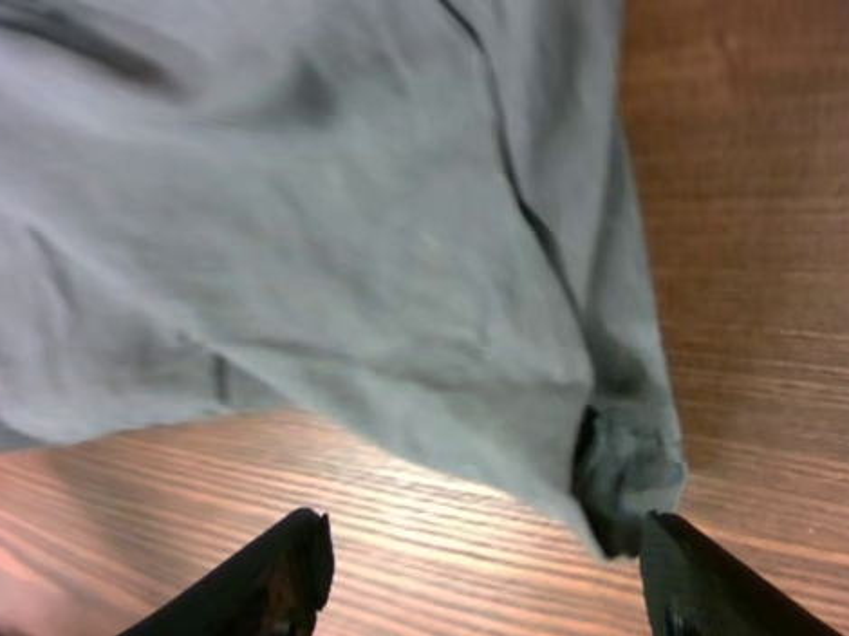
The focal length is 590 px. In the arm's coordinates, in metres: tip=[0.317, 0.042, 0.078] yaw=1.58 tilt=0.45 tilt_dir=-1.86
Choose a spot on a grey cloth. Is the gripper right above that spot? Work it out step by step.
Grey cloth: at (277, 201)
Going straight down, the gripper lands at: (612, 366)
Gap right in the picture: about -0.124 m
Gap up in the picture: about 0.041 m
Picture right, in the arm's axes = (cos(yaw), sin(yaw)) = (cos(1.58), sin(1.58)) = (-0.009, 1.000)
Picture up, in the arm's axes = (-sin(yaw), cos(yaw)) = (-1.000, -0.009)
Move = gap right * picture right + gap up * picture up = -0.124 * (-0.009, 1.000) + 0.041 * (-1.000, -0.009) = (-0.040, -0.124) m
Target = tip + move = (0.317, 0.042) + (-0.040, -0.124) = (0.277, -0.082) m
Distance to move = sqrt((-0.040)^2 + (-0.124)^2) = 0.130 m
Lined up (within 0.02 m)? 0.130 >= 0.02, so no
